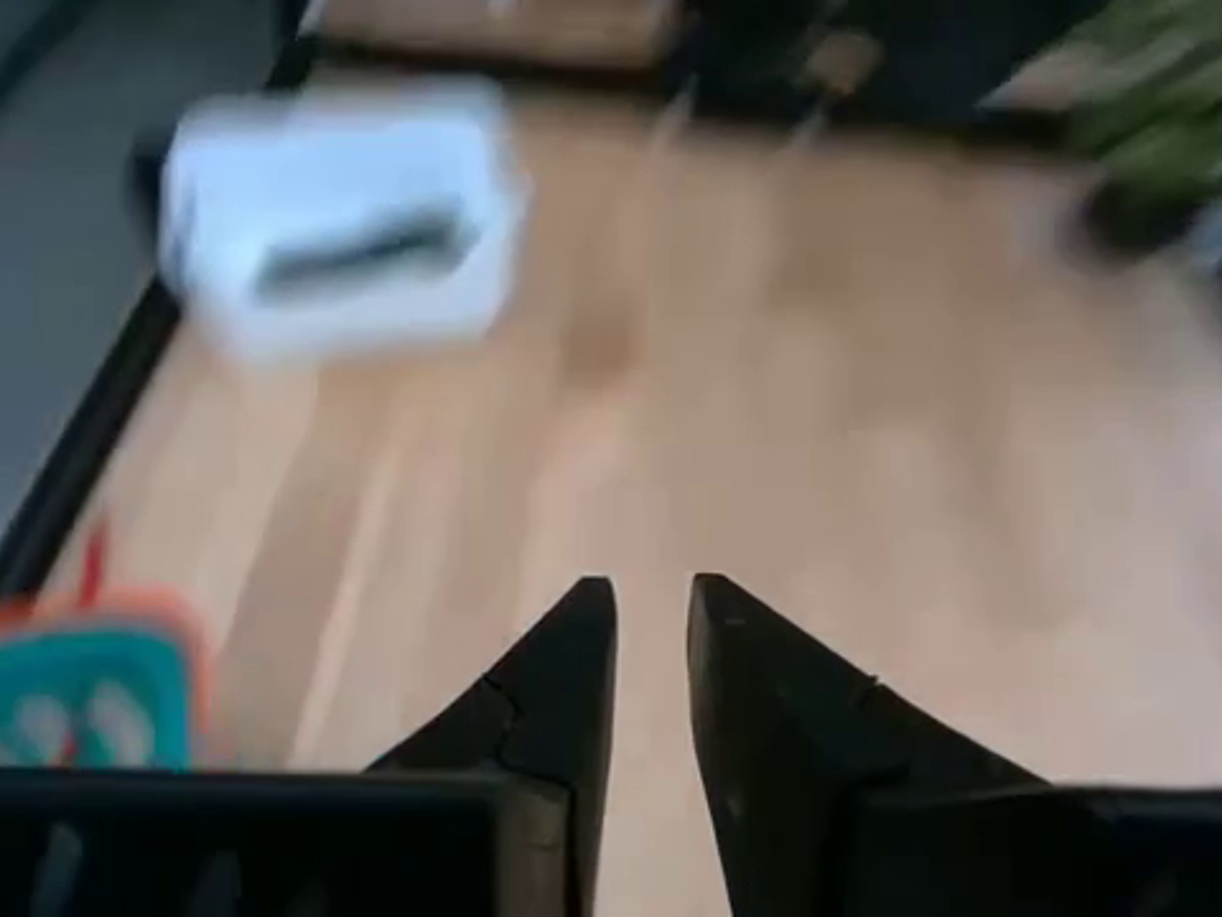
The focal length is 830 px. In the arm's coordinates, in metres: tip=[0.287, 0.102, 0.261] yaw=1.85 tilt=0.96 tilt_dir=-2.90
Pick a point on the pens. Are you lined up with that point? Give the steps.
Pens: pixel (355, 250)
Going straight down, the gripper lands at: (559, 905)
Offset right in the image ~ -0.129 m
Offset up in the image ~ 0.349 m
Image right, in the arm's axes = (cos(yaw), sin(yaw)) = (cos(1.85), sin(1.85)) = (-0.276, 0.961)
Image up, in the arm's axes = (-sin(yaw), cos(yaw)) = (-0.961, -0.276)
Move = offset right * image right + offset up * image up = -0.129 * (-0.276, 0.961) + 0.349 * (-0.961, -0.276) = (-0.300, -0.220) m
Goal = tip + move = (0.287, 0.102) + (-0.300, -0.220) = (-0.013, -0.118) m
Distance to move = sqrt((-0.300)**2 + (-0.220)**2) = 0.372 m
Lined up (within 0.02 m)? 0.372 >= 0.02, so no
